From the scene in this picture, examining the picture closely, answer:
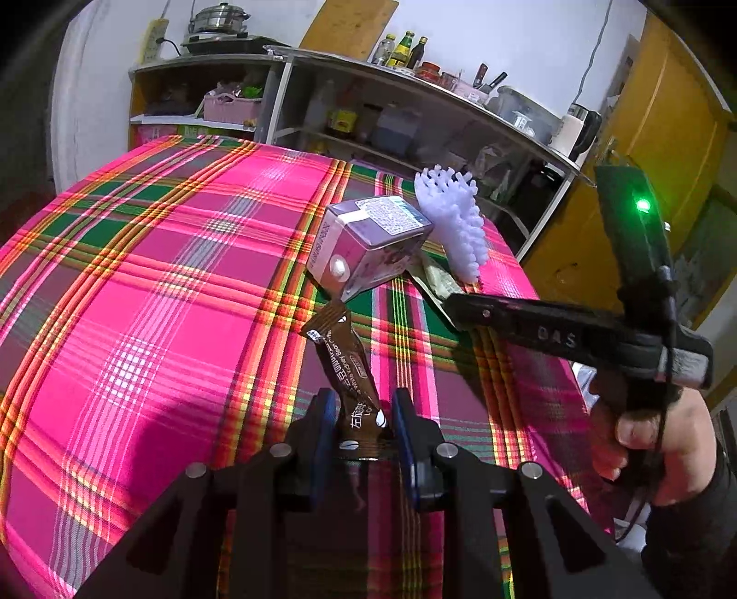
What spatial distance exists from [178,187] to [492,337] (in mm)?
322

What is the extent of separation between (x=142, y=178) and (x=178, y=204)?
99 millimetres

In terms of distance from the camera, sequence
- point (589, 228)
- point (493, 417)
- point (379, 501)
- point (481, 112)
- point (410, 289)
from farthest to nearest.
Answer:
point (589, 228), point (481, 112), point (410, 289), point (493, 417), point (379, 501)

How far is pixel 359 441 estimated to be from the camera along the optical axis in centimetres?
11.0

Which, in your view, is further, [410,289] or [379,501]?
[410,289]

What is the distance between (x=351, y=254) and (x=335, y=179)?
0.228 metres

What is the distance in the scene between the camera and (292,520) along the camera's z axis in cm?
8.8

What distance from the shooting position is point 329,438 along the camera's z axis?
0.305 ft

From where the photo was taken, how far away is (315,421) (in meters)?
0.095

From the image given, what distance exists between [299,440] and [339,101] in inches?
48.04

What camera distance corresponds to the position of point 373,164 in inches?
41.60

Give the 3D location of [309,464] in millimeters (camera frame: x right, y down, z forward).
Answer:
(-16, 42, 75)

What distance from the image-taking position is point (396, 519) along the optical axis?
0.100 meters

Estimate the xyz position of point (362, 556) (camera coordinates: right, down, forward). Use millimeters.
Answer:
(-1, 94, 85)

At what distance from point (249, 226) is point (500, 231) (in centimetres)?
127.9

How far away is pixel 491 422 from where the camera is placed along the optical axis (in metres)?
0.151

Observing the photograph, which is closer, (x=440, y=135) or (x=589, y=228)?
(x=589, y=228)

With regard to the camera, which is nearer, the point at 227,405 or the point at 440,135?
the point at 227,405

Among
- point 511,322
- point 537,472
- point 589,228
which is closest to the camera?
point 537,472

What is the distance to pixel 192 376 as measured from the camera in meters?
0.113

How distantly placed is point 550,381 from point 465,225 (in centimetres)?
14.5

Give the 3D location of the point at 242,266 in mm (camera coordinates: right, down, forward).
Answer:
(-81, -36, 171)

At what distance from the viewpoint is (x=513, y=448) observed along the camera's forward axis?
0.463 feet
